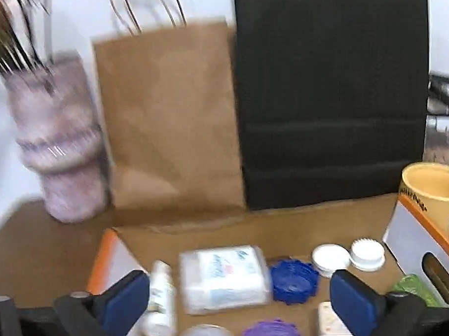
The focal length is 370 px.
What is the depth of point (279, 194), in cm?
51.0
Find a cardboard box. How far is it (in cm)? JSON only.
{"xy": [440, 251], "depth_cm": 32.1}
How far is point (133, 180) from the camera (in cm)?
55.2
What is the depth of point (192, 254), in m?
0.374
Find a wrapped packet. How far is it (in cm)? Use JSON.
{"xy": [225, 285], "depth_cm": 33.4}
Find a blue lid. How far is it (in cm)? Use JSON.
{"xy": [294, 281], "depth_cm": 36.0}
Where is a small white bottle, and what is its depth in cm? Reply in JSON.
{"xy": [161, 300], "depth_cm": 33.7}
